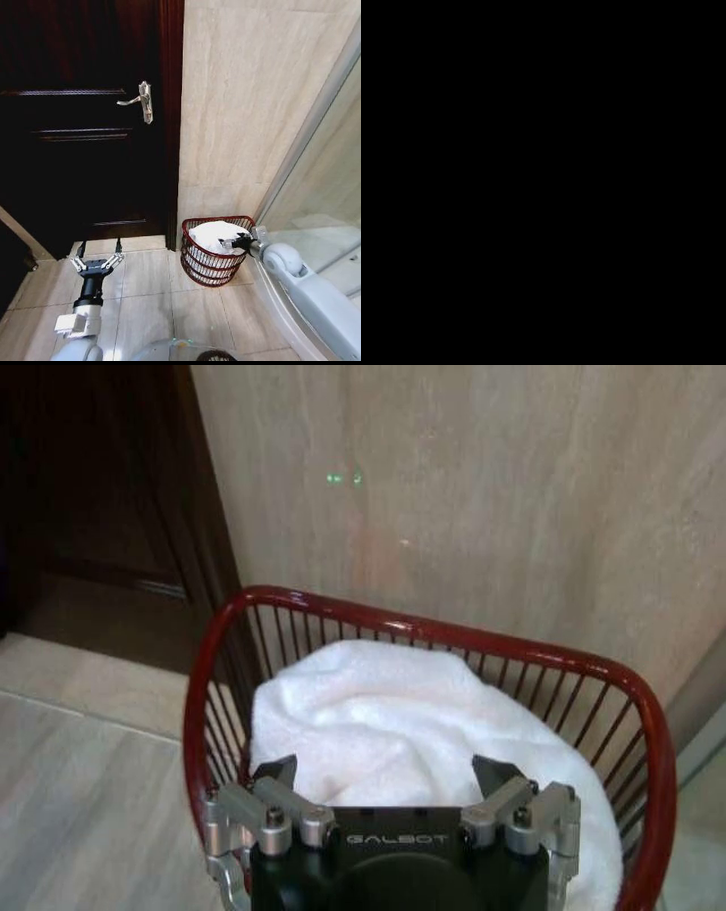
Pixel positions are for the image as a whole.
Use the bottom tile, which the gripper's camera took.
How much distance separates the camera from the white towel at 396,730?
The depth is 34.1 centimeters.
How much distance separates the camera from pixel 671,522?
The depth is 32.0 centimeters.
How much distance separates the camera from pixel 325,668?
The depth is 40.1 centimeters.
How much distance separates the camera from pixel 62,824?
The depth is 67.4 centimeters.
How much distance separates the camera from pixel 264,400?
The depth is 33.9 centimeters.
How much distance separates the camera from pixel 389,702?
The depth is 35.6 centimeters.
